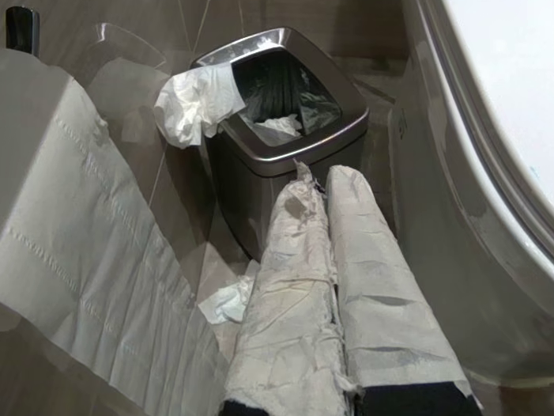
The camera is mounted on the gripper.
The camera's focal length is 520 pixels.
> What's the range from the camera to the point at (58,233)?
202 millimetres
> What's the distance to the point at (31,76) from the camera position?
201 millimetres
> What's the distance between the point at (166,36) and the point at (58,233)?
455 millimetres
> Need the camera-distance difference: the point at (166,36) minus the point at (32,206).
416 millimetres
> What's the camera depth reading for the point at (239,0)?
1030 millimetres
